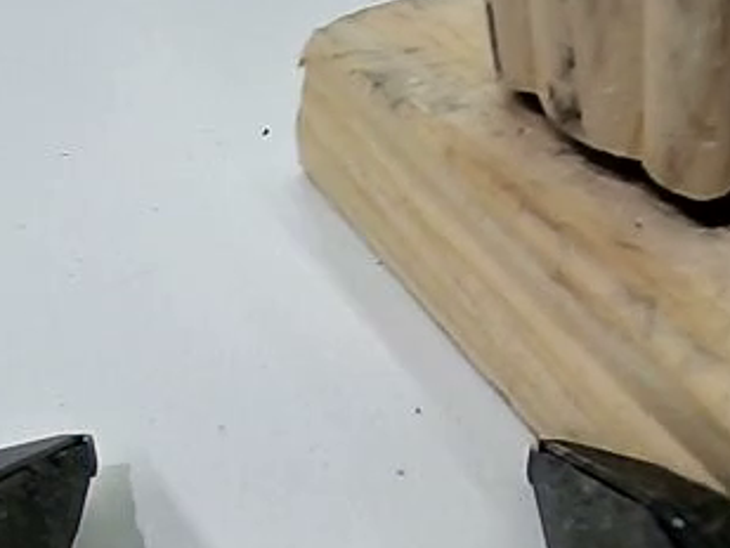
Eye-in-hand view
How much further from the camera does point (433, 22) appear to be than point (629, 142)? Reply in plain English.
Around 39 mm deeper.
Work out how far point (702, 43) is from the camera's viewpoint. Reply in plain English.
I'd say 85 mm.
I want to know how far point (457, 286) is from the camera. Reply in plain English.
Close to 111 mm.
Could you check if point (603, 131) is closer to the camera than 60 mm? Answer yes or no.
No
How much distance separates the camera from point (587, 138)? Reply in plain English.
I'd estimate 106 mm.
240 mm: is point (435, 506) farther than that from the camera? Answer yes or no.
No
